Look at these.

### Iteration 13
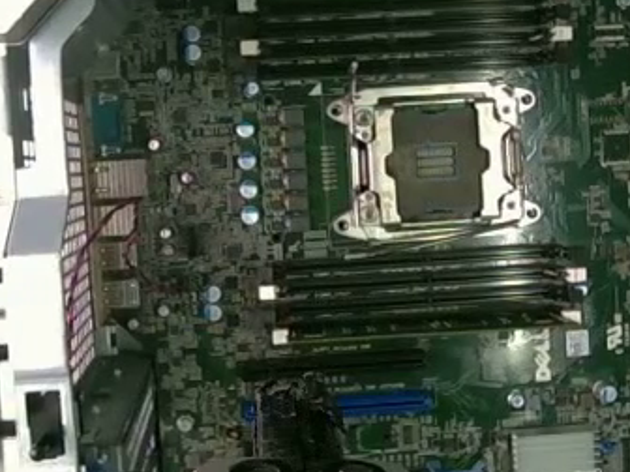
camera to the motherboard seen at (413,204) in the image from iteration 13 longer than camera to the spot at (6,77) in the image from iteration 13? yes
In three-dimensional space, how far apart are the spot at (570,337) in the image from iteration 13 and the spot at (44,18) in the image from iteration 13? 11.6in

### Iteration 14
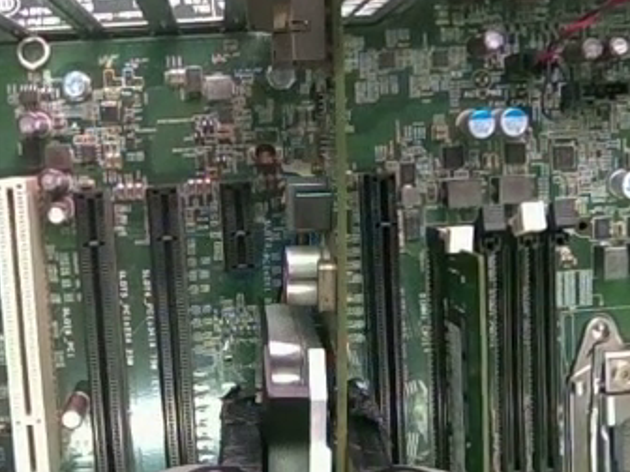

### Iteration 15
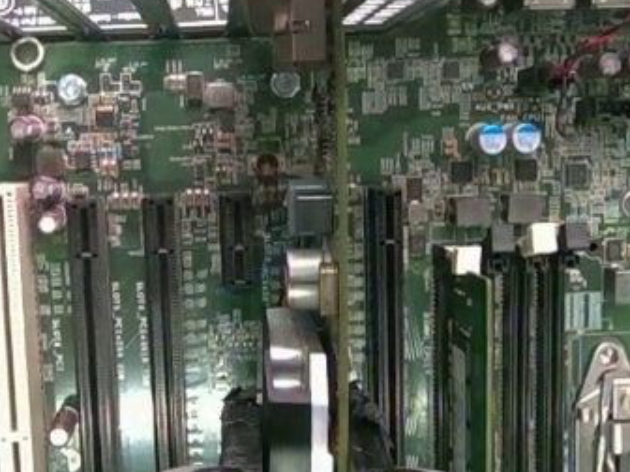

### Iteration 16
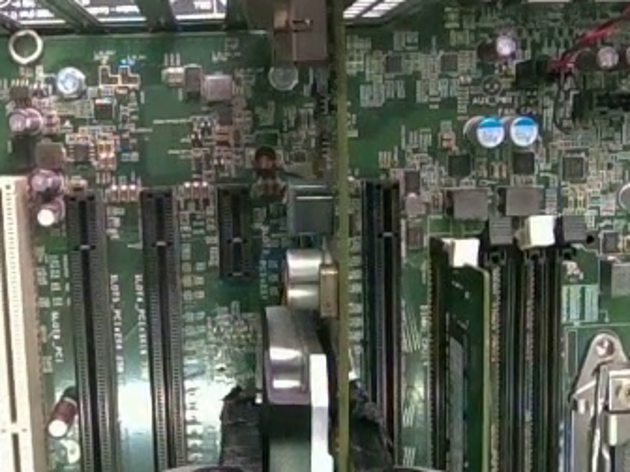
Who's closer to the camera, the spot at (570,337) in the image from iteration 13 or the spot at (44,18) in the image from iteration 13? the spot at (44,18) in the image from iteration 13
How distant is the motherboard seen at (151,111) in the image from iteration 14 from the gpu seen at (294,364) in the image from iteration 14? 4.0in
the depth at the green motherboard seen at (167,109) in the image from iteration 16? 8.0in
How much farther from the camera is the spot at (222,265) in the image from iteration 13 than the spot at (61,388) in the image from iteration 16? 5.9in
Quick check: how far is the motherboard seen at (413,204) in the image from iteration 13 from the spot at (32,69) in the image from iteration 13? 8.0in
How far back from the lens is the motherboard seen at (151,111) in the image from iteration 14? 8.2in
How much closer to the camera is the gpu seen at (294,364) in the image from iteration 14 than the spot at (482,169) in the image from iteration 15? 3.0in
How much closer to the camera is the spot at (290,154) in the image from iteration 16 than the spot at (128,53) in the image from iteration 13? 5.4in
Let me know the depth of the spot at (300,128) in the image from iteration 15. 8.1in
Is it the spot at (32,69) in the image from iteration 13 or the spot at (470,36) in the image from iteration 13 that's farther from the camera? the spot at (470,36) in the image from iteration 13
